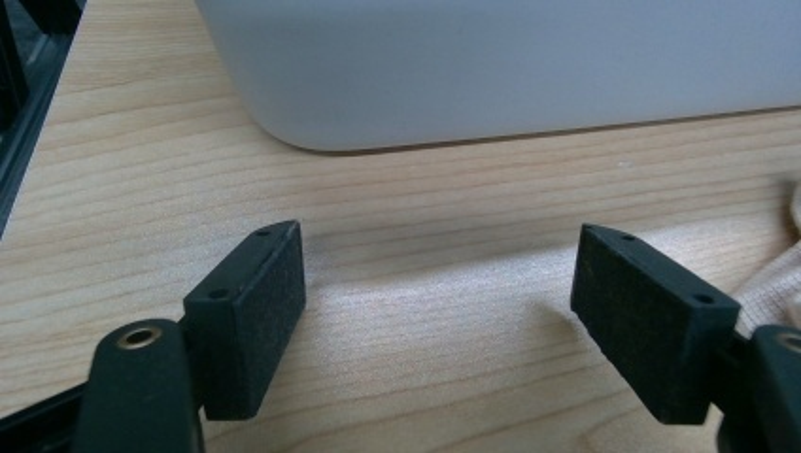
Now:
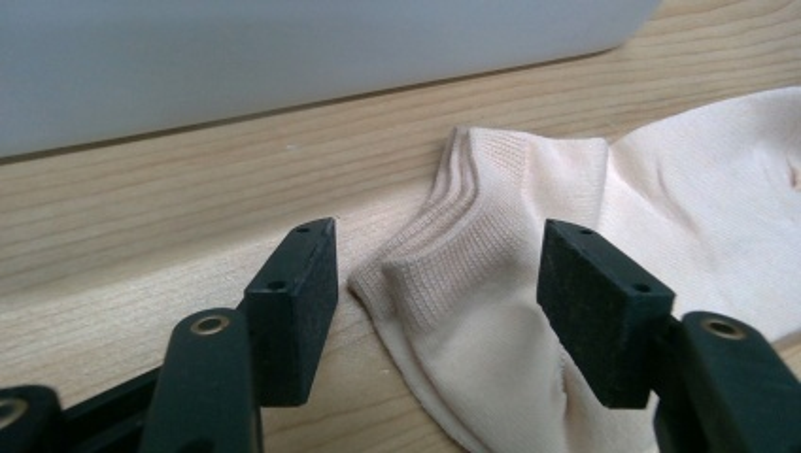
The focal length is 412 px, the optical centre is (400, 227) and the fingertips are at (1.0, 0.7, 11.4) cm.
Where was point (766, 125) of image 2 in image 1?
out of view
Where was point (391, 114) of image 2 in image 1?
[716, 141]
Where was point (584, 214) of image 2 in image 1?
out of view
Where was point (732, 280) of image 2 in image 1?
out of view
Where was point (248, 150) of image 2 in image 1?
[584, 163]
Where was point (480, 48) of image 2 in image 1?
out of view
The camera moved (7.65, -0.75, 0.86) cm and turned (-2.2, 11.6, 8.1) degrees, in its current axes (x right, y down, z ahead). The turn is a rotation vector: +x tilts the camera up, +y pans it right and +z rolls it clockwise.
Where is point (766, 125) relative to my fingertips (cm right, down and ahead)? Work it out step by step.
In image 1: out of view, so can't triangulate
Estimated depth ≈ 16.5 cm
Right of the camera = (x - centre x) × depth / focal length = (766 - 400) × 16.5 / 412 = 14.7 cm
Down from the camera = (y - centre y) × depth / focal length = (125 - 227) × 16.5 / 412 = -4.1 cm
Offset = (right, down, depth) - fingertips = (14.7, -4.1, 16.5) - (1.0, 0.7, 11.4) = (13.7, -4.8, 5.1) cm
Is that point where the fingertips would close? no
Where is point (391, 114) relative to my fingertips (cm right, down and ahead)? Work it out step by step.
In image 1: (716, 141)
Lens distortion: small
Corrected for the turn = (716, 141) rotated by (2.2, -11.6, -8.1) degrees = (589, 102)
Shift in x = 589 - 391 = 198 px
Pixels from centre = 589 - 400 = 189 px
Depth = (focal length × move right - pixels from centre × move ahead) / shift = (412 × 7.65 - 189 × 0.86) / 198 = (3151.8 - 162.54) / 198 = 2989.26 / 198 = 15.1 cm
Right of the camera = (x - centre x) × depth / focal length = (391 - 400) × 15.1 / 412 = -0.3 cm
Down from the camera = (y - centre y) × depth / focal length = (114 - 227) × 15.1 / 412 = -4.1 cm
Offset = (right, down, depth) - fingertips = (-0.3, -4.1, 15.1) - (1.0, 0.7, 11.4) = (-1.3, -4.8, 3.7) cm
Is that point where the fingertips would close? no
